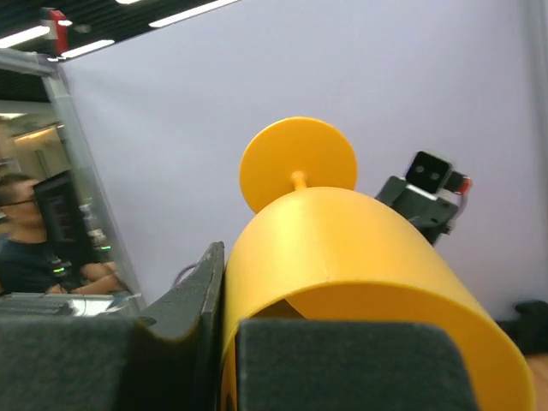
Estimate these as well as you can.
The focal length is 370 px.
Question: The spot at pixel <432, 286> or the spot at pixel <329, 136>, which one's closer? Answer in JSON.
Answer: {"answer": "spot at pixel <432, 286>"}

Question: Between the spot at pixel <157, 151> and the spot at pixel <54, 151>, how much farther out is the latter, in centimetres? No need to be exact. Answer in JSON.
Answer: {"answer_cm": 376}

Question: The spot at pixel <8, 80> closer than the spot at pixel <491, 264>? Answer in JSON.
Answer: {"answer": false}

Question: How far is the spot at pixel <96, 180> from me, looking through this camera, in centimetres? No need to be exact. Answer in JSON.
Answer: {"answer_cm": 87}

